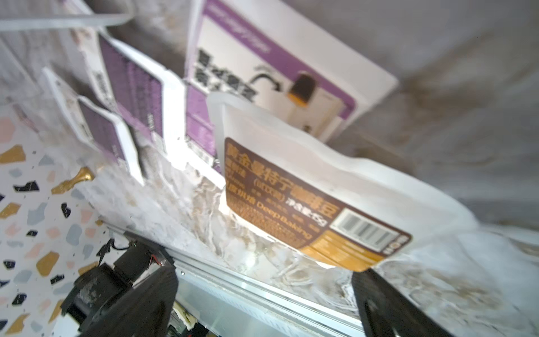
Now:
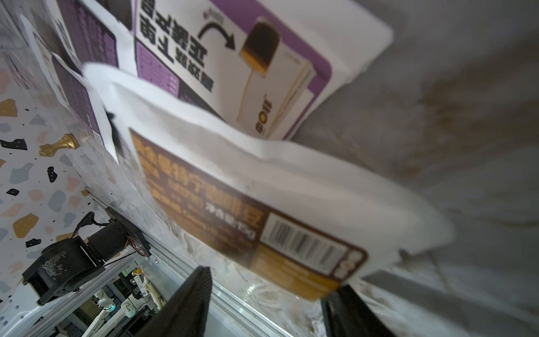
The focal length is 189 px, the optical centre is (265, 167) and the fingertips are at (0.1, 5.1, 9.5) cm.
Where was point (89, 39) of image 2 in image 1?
[135, 85]
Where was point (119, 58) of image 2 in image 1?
[164, 98]
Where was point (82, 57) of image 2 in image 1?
[122, 98]
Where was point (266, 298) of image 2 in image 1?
[297, 278]
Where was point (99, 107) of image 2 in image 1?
[125, 137]
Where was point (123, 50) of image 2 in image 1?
[170, 92]
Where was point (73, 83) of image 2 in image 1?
[100, 120]
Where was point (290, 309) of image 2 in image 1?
[321, 281]
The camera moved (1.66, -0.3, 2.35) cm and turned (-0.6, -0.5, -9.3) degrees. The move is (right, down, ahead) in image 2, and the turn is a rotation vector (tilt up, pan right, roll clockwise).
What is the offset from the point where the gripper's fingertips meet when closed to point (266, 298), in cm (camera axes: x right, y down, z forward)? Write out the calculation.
Same point in image 1: (297, 278)
Lens distortion: small
With the camera's turn undone = (297, 278) rotated by (0.6, 0.5, 9.3) degrees = (280, 279)
Shift in y = 279 - 298 = -19 px
Pixels from centre = 279 - 167 = 112 px
Depth = (focal length × move down - pixels from centre × move ahead) / shift = (189 × (-0.3) - 112 × 2.35) / (-19) = (-56.7 - 263.2) / (-19) = -319.9 / (-19) = 16.8 cm
Right of the camera ≈ 0.1 cm
Down from the camera ≈ 10.9 cm
From the fingertips = (right, down, depth) - fingertips = (0.1, 10.9, 16.8) - (0.1, 5.1, 9.5) = (0.0, 5.8, 7.3) cm
Would the fingertips close on that exact spot? no
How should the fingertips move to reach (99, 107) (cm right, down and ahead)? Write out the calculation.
Same point in image 1: (125, 137)
Lens distortion: small
With the camera's turn undone = (125, 137) rotated by (0.6, 0.5, 9.3) degrees = (134, 113)
Shift in x = 134 - 99 = 35 px
Pixels from centre = 134 - 265 = -131 px
Depth = (focal length × move right - pixels from centre × move ahead) / shift = (189 × 1.66 - (-131) × 2.35) / 35 = (313.74 - (-307.85)) / 35 = 621.59 / 35 = 17.8 cm
Right of the camera ≈ -15.7 cm
Down from the camera ≈ -5.2 cm
From the fingertips = (right, down, depth) - fingertips = (-15.7, -5.2, 17.8) - (0.1, 5.1, 9.5) = (-15.8, -10.3, 8.3) cm
Would the fingertips close on that exact spot? no
